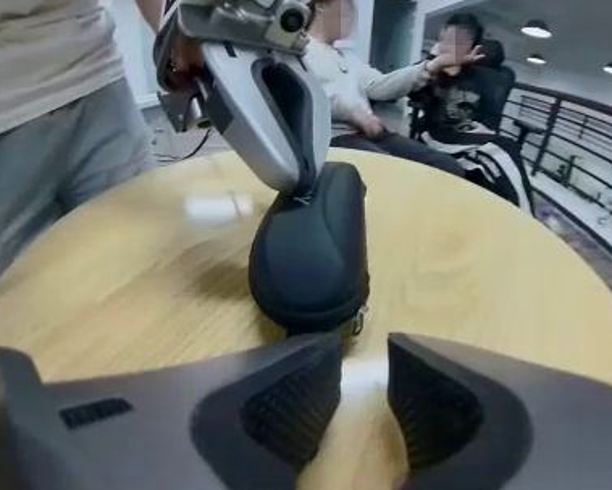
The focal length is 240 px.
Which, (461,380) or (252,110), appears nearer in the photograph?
(461,380)

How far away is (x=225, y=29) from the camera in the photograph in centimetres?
11.8

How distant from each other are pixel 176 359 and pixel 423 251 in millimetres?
196

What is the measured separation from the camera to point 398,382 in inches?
3.83

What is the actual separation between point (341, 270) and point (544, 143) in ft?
9.599

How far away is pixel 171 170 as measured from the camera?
343 millimetres

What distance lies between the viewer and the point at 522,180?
25.24 inches

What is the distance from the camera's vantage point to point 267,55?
0.143 metres

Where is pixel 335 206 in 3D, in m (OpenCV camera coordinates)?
(0.017, -0.023, 0.141)

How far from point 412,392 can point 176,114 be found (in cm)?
25.2

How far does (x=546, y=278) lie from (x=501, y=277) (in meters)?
0.048

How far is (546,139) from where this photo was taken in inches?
60.52

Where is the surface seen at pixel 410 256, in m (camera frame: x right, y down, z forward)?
(0.086, 0.011, 0.190)

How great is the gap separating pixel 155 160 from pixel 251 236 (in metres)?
0.270

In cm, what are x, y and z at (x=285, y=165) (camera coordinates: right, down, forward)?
(-1.3, -4.4, 13.4)

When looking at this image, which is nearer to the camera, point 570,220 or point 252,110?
point 252,110

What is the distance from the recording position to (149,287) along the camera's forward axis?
7.14 inches

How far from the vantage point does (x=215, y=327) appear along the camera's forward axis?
155 mm

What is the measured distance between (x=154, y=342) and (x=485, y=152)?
1.004 metres

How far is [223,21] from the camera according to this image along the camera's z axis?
0.375 ft

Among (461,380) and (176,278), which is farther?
(176,278)

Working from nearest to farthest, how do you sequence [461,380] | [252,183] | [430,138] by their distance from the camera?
[461,380]
[252,183]
[430,138]

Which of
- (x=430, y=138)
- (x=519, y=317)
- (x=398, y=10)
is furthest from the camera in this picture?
(x=398, y=10)
